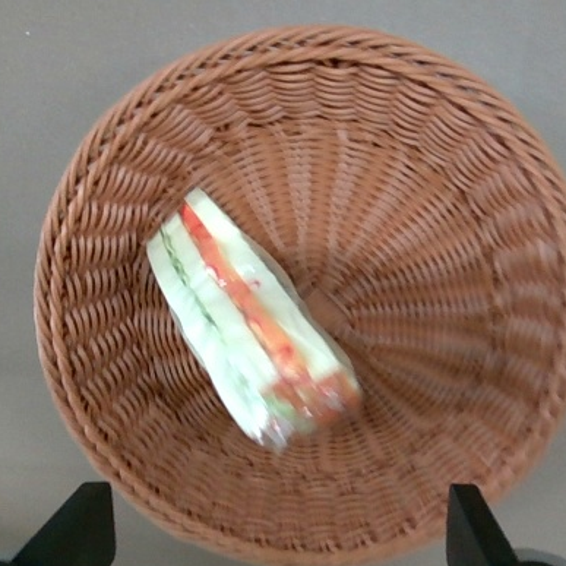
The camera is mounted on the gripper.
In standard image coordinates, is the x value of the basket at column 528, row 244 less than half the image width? no
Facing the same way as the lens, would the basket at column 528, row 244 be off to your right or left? right
